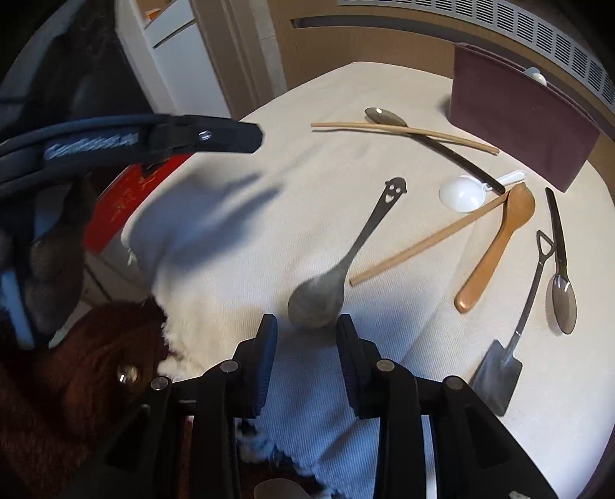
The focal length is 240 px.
Check if the smiley-handled metal spoon near x=346, y=265 is closer to camera than the red mat near x=127, y=200.
1. Yes
2. No
=> 1. Yes
Check if pixel x=415, y=106 is closer to camera than pixel x=146, y=241.
1. No
2. Yes
=> 1. No
Check if pixel x=327, y=144 is closer to camera than pixel x=253, y=218.
1. Yes
2. No
=> 2. No
Check if pixel x=302, y=307 is closer to camera than pixel x=159, y=81.
1. No
2. Yes
=> 2. Yes
Quick one: depth of pixel x=356, y=397?
1. 6.9 centimetres
2. 25.2 centimetres
3. 13.2 centimetres
=> 1. 6.9 centimetres
How far does the red mat near x=127, y=200 sit from the smiley-handled metal spoon near x=346, y=265?
1. 151.7 centimetres
2. 74.1 centimetres
=> 1. 151.7 centimetres
Pixel x=415, y=106 is how far from pixel x=253, y=218?
1. 119.0 centimetres
2. 54.9 centimetres
3. 25.3 centimetres
=> 3. 25.3 centimetres
